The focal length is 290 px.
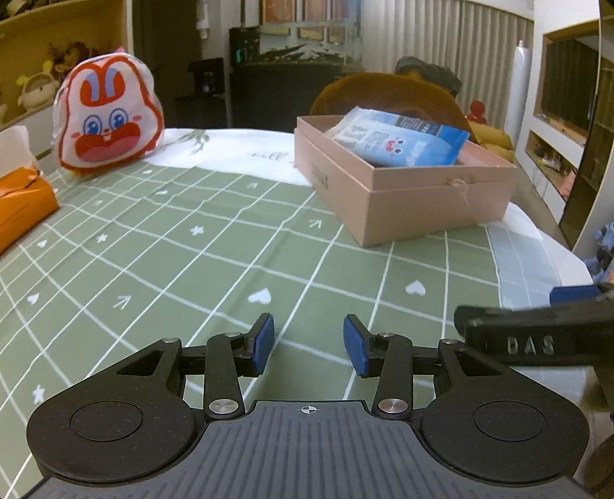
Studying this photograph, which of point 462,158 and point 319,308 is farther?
point 462,158

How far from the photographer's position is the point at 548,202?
206.6cm

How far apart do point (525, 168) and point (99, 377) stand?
397.0 cm

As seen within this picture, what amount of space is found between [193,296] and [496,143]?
7.394ft

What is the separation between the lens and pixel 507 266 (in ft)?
0.710

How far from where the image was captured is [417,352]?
0.307 ft

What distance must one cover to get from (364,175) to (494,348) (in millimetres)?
151

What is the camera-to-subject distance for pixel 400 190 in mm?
211

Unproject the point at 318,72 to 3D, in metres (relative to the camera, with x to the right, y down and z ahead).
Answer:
(0.073, -1.227, 1.688)

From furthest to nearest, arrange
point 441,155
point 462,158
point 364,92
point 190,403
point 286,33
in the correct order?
point 286,33 > point 364,92 > point 462,158 > point 441,155 > point 190,403

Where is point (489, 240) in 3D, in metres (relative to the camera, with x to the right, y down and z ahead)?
(0.181, -0.013, 0.247)

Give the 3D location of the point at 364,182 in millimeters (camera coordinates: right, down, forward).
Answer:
(43, -54, 211)

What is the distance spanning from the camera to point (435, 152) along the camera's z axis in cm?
24.4

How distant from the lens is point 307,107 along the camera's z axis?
1.883 metres

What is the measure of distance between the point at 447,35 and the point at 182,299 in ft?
15.382

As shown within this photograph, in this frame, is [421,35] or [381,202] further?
[421,35]

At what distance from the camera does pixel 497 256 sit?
0.750 feet

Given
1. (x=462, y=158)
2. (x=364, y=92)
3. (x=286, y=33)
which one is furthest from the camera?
(x=286, y=33)

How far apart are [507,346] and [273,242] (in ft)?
0.615

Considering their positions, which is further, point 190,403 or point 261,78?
point 261,78

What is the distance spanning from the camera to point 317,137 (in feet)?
0.936

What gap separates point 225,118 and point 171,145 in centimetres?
196.7

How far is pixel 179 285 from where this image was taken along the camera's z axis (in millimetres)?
198
